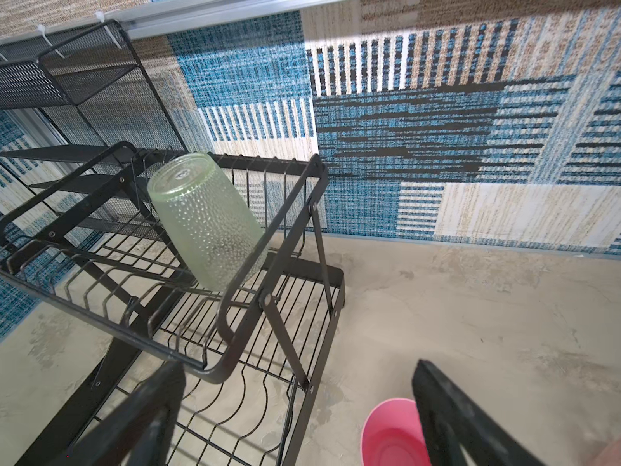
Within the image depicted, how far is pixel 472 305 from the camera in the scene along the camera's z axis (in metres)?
0.407

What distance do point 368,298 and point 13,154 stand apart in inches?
26.52

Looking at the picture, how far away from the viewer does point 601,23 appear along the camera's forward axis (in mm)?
285

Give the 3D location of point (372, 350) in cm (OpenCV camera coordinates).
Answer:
(8.8, 15.8, 38.2)

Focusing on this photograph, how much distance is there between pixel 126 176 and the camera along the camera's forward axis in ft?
1.092

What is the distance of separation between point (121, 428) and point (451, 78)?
17.08 inches

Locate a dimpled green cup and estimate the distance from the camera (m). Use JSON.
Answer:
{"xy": [208, 226], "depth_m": 0.199}

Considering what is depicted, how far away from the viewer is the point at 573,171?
0.388m

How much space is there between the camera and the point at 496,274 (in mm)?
436

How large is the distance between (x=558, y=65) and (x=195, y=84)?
0.497 meters

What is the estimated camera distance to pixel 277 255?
0.196 m

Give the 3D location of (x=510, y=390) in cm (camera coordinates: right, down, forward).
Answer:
(24.1, 17.9, 33.1)

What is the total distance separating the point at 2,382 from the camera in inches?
16.72

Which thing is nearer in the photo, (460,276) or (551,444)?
(551,444)

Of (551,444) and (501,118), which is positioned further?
(501,118)

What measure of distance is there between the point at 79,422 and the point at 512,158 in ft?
2.250

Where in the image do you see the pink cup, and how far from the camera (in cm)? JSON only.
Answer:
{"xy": [393, 431], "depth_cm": 30.4}

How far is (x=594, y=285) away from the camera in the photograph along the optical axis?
0.404 metres

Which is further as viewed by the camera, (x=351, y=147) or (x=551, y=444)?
(x=351, y=147)
